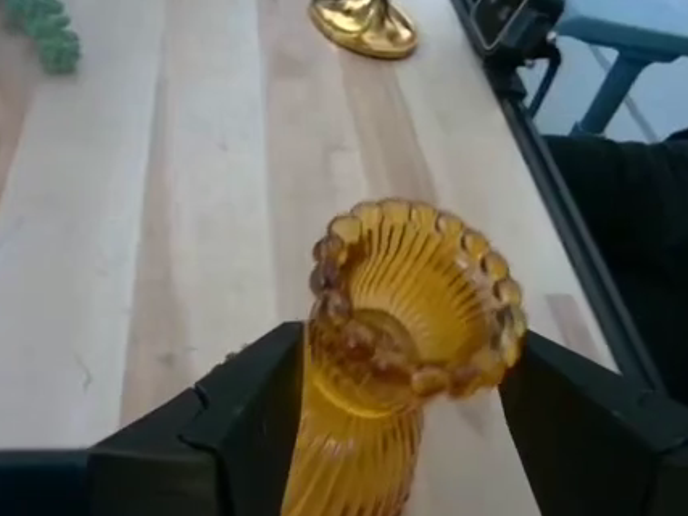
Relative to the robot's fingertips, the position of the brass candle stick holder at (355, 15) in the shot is higher.
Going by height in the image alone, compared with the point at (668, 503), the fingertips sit higher.
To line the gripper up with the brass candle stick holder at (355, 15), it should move 1.1cm to the left and 8.5cm up.
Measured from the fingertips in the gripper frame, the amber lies 0.3cm to the right, 0.5cm up and 0.2cm back.
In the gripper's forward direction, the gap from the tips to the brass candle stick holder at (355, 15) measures 27.0cm.
